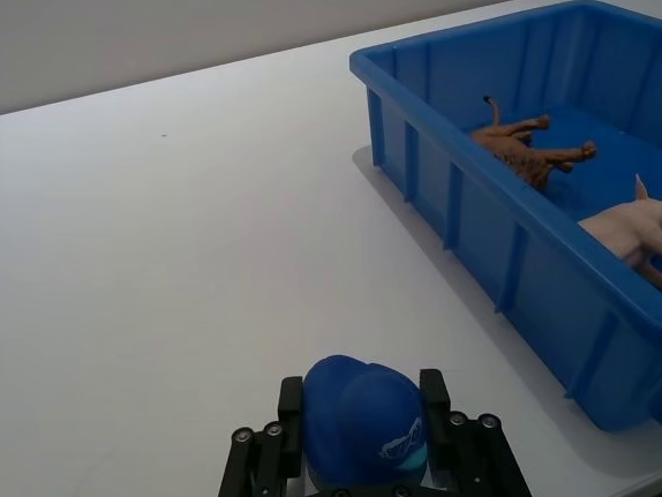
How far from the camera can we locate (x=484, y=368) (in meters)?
0.186

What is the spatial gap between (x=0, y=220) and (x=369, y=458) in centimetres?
28.0

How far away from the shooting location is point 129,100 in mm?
417

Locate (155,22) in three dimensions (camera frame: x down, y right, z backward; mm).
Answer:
(-224, -174, -445)

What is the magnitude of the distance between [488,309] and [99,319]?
182 millimetres

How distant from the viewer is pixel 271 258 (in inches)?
9.60

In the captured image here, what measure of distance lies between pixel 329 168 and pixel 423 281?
0.381ft

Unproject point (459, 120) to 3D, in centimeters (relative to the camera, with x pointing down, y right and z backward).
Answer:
(-8.8, 8.9, -31.0)

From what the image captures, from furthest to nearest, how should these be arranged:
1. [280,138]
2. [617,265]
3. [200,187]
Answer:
[280,138], [200,187], [617,265]

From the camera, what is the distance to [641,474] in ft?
0.498

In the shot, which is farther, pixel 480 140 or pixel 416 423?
pixel 480 140

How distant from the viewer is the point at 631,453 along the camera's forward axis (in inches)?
6.19

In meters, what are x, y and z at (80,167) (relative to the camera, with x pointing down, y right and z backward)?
(-0.059, -0.184, -0.332)

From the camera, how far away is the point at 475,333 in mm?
199

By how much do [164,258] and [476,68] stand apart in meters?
0.226

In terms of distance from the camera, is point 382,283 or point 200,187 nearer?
point 382,283

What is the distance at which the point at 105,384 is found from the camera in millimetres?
189

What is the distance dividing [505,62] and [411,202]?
123mm

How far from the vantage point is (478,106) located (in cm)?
30.8

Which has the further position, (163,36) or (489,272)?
(163,36)

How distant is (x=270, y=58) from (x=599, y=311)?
0.426m

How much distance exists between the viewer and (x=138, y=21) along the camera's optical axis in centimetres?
43.9

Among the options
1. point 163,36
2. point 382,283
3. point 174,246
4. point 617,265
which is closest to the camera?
point 617,265
